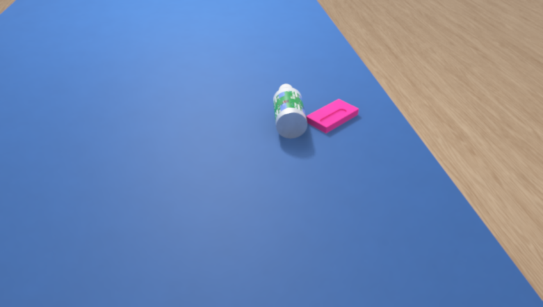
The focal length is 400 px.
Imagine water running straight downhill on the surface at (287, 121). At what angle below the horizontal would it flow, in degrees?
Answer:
90
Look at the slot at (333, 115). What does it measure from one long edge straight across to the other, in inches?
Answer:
0.7
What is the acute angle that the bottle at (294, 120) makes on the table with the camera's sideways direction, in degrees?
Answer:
87
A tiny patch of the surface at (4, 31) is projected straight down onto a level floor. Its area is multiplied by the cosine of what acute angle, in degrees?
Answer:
0
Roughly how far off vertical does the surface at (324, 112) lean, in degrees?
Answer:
89
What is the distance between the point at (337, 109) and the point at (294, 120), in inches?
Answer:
5.1
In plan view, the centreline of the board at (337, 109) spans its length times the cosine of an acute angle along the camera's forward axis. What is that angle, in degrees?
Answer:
46
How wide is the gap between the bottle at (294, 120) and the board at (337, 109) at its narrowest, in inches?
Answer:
0.4
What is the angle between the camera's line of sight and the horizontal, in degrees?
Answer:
38
